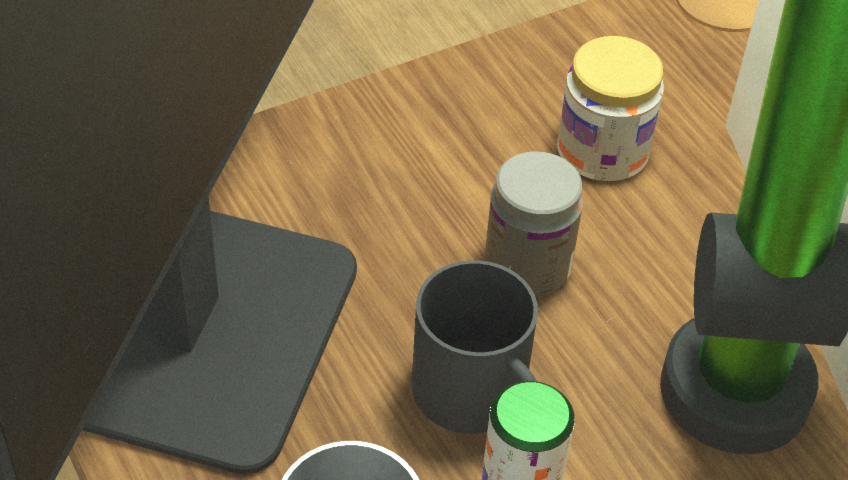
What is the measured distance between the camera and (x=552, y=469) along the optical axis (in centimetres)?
95.0

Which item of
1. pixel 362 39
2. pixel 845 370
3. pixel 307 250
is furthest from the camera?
pixel 362 39

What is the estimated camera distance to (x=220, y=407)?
3.554 feet

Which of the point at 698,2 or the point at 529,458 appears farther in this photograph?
the point at 698,2

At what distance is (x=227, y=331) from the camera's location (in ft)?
3.701

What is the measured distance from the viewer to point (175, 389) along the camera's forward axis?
3.582ft

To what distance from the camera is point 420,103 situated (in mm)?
1311

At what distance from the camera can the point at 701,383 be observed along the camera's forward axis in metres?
1.083

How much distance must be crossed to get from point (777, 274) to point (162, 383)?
0.442 meters

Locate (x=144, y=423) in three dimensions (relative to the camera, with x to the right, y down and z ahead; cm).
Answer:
(-19.8, 13.0, 107.2)

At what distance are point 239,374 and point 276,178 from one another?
0.207 meters

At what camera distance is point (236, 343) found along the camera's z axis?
112.1 centimetres

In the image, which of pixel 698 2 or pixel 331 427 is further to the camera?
pixel 698 2

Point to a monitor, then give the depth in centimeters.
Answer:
(134, 206), 89.7 centimeters

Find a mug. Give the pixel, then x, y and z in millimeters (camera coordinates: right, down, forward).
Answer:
(470, 323), at (35, 62, 1124)

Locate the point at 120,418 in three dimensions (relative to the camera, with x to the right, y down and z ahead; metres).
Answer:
(-0.216, 0.127, 1.074)

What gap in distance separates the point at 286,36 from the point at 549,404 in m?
0.356

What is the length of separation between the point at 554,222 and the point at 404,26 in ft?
4.379

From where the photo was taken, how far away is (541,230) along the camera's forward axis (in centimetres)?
111.2
